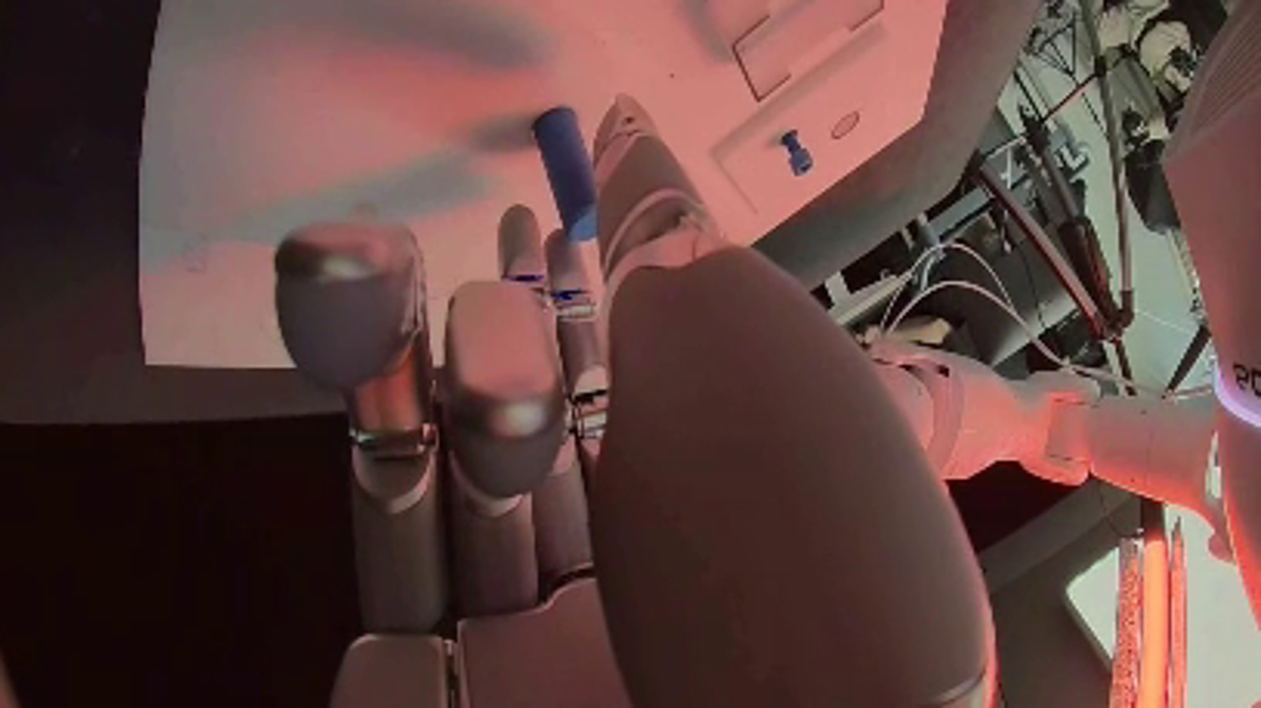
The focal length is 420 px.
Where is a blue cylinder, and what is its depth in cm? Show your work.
Position in the image: (557, 137)
Edge pixels: (551, 109), (591, 239)
Span in the image = sqrt((591 - 551)^2 + (239 - 109)^2) = 136 px
Physical span: about 4.3 cm
Depth = focal length * physical span / span in the image = 420 * 4.3 / 136 = 13.3 cm
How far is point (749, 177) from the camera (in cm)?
25.8
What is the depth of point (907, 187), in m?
0.48
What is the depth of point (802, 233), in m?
0.44
